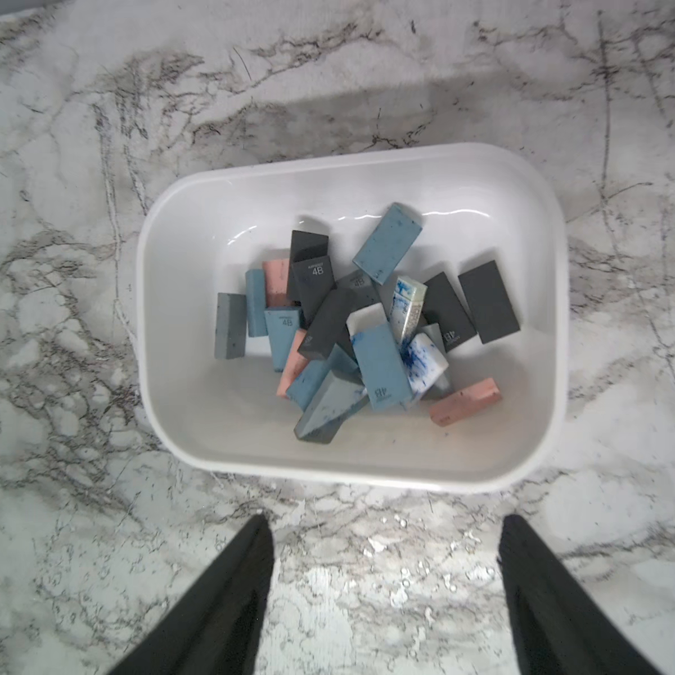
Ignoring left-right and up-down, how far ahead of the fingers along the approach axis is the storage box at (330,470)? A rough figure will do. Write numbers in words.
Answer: ninety-three millimetres
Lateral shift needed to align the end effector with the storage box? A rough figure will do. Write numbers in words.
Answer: left thirty-four millimetres
